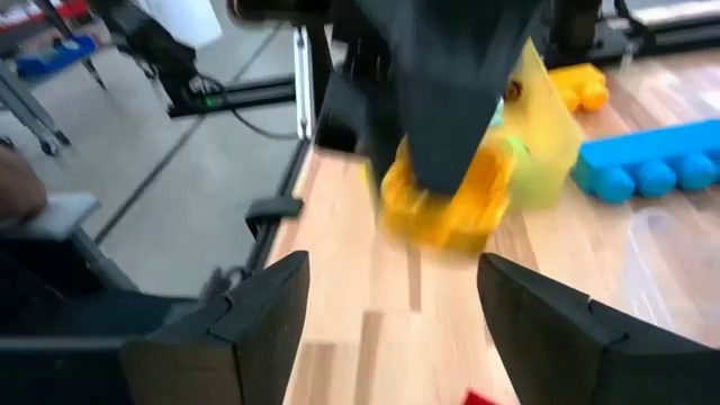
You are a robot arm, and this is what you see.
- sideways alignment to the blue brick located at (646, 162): Right: 22.9cm
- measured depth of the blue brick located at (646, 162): 30.4cm
